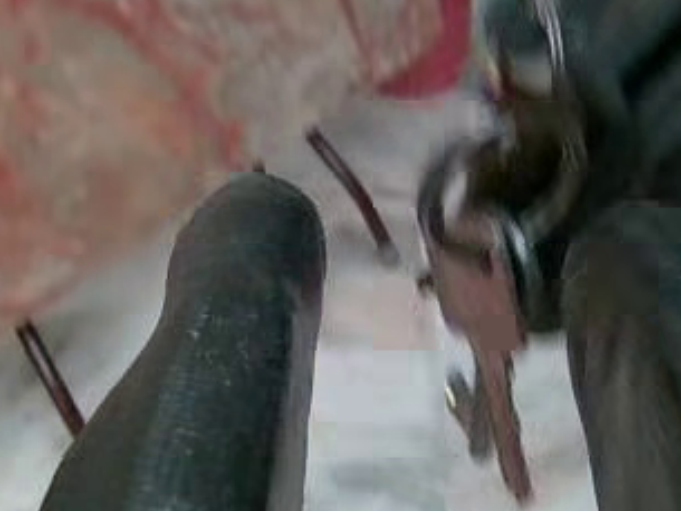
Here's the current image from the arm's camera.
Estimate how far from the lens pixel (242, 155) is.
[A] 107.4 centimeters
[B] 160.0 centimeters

A

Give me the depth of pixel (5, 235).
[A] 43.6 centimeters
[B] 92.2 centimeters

B

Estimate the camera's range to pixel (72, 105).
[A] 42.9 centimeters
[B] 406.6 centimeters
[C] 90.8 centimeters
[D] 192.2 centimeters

C

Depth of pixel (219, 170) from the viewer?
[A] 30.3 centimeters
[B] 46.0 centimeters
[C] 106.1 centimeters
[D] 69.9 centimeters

C

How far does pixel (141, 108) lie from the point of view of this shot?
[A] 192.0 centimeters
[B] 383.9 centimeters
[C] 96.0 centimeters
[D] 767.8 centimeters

C

